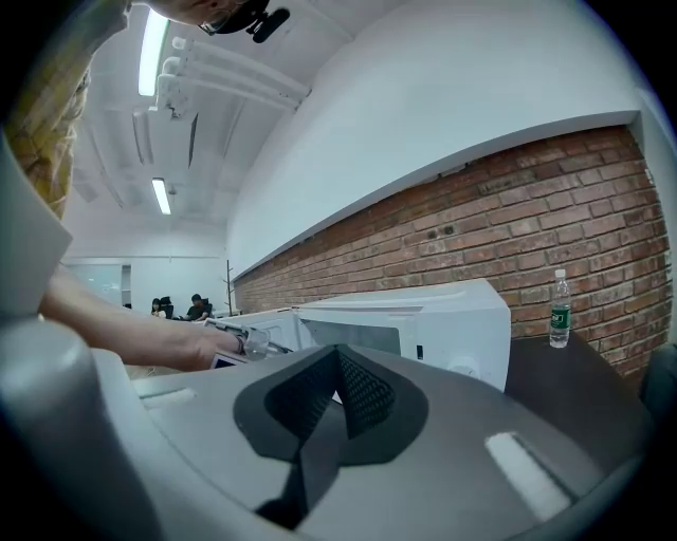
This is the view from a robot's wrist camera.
### Looking at this photo, what's the depth of the spot at (285, 343)?
1.3 feet

### Find the distance between the spot at (355, 319) and the camera.
0.9 feet

### Distance of the spot at (232, 278) from the lens?
9.7 feet

### The spot at (309, 308) is how far from the spot at (285, 343)?
0.4 feet

